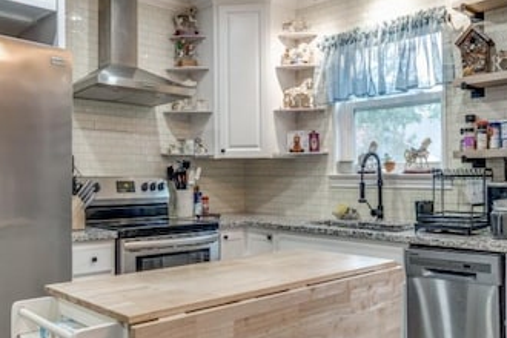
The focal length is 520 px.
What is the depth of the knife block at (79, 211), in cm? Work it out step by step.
Edge pixels: (78, 196), (78, 230)
Physical size ≈ 22.3 cm
Apparent size = 230 - 196 = 34 px
Depth = focal length * physical size / apparent size = 520 * 22.3 / 34 = 341.1 cm
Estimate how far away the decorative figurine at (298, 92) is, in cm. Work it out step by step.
Edge pixels: (282, 93), (313, 93)
Physical size ≈ 24.0 cm
Apparent size = 313 - 282 = 31 px
Depth = focal length * physical size / apparent size = 520 * 24.0 / 31 = 402.6 cm
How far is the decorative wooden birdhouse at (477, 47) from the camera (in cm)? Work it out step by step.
Edge pixels: (473, 25), (473, 74)
Physical size ≈ 28.9 cm
Apparent size = 74 - 25 = 49 px
Depth = focal length * physical size / apparent size = 520 * 28.9 / 49 = 306.7 cm
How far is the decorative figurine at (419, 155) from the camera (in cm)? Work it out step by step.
Edge pixels: (424, 137), (424, 172)
Physical size ≈ 23.7 cm
Apparent size = 172 - 137 = 35 px
Depth = focal length * physical size / apparent size = 520 * 23.7 / 35 = 352.1 cm
